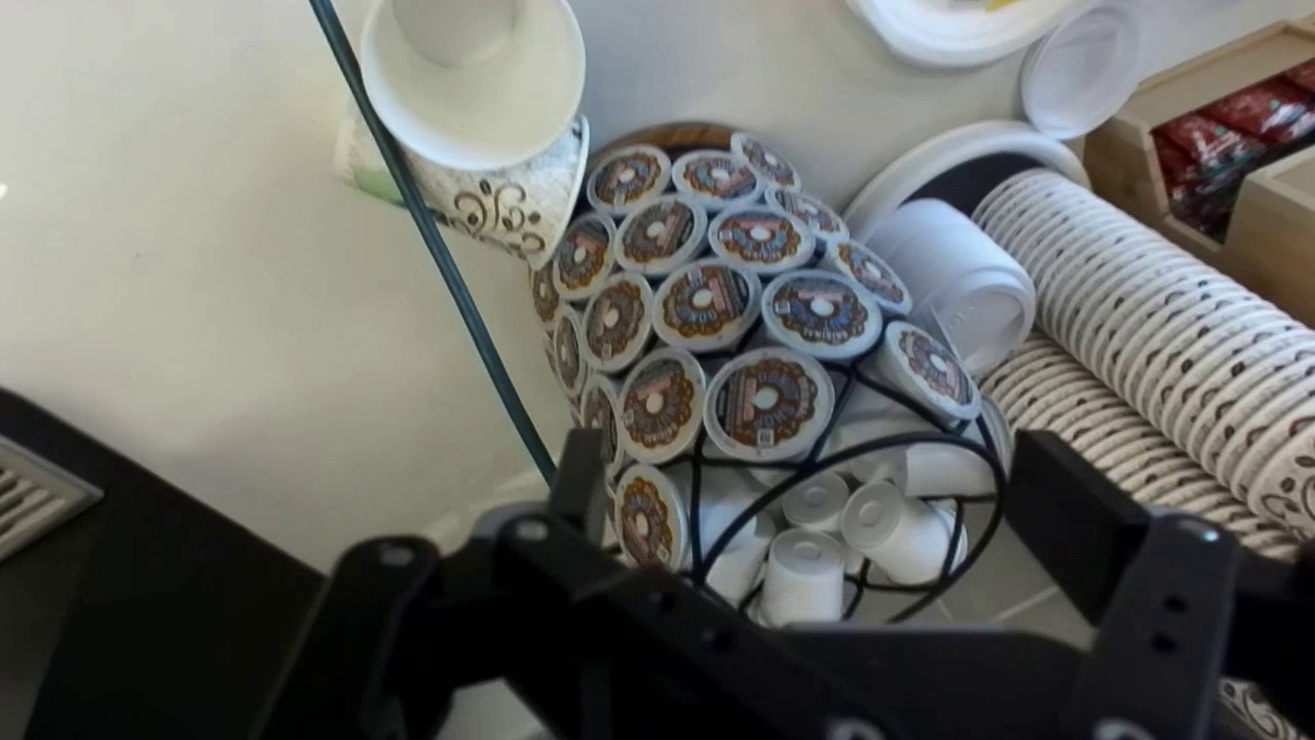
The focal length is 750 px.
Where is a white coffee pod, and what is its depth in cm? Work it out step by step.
Pixel: (805, 556)
Opposite edges: (764, 578), (842, 578)
Size in pixels = 842 - 764 = 78 px
Actual size ~ 3.8 cm
Depth = focal length * actual size / size in pixels = 750 * 3.8 / 78 = 36.5 cm
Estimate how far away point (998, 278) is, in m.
0.46
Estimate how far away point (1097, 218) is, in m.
0.49
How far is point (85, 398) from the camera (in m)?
0.46
